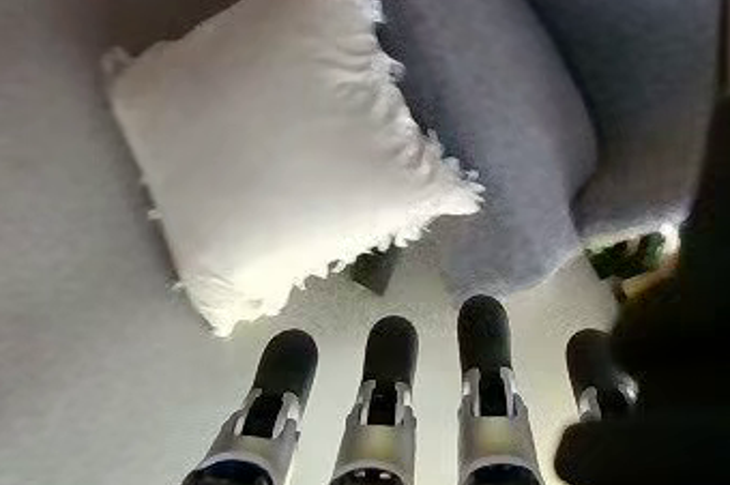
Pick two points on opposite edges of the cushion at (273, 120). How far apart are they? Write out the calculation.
True span ≈ 33.3 cm
Endpoints: (221, 16), (344, 262)
Span in pixels = √((344 - 221)² + (262 - 16)²) = 275 px
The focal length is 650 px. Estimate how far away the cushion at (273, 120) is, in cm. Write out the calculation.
Depth = focal length · true span / span in pixels = 650 · 33.3 / 275 = 78.7 cm
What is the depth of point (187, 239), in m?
0.771
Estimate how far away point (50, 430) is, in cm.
63.4
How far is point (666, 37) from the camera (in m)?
1.201
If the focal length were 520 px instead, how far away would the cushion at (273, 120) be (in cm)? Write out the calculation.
Depth = focal length · true span / span in pixels = 520 · 33.3 / 275 = 63.0 cm
